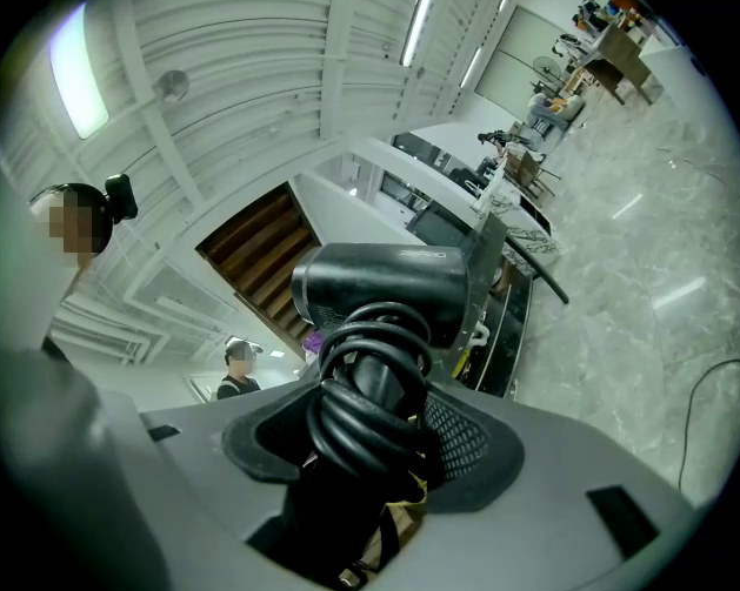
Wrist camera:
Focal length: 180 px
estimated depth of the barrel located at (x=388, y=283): 0.1 meters
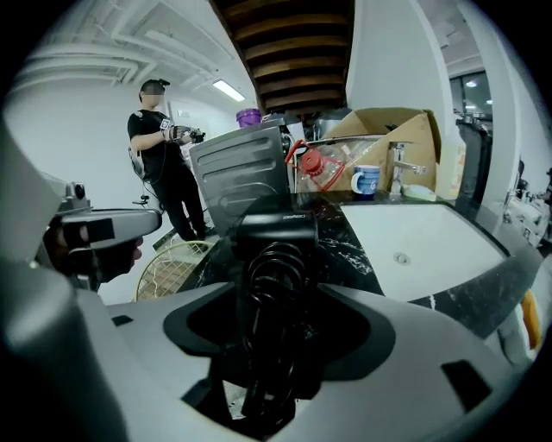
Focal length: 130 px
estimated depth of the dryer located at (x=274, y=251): 0.1 meters
